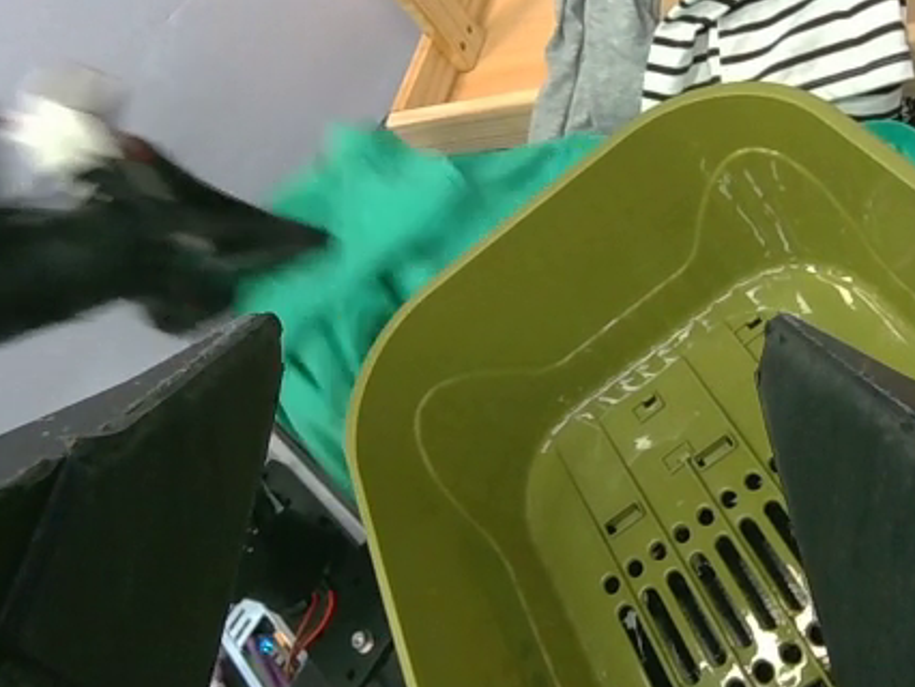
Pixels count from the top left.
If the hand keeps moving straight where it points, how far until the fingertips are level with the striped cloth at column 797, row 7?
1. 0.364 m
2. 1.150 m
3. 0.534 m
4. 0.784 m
1.
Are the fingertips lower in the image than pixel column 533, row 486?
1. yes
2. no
2.
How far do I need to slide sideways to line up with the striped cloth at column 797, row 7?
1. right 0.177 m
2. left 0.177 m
1.
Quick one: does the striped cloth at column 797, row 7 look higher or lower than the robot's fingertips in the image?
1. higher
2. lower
1.
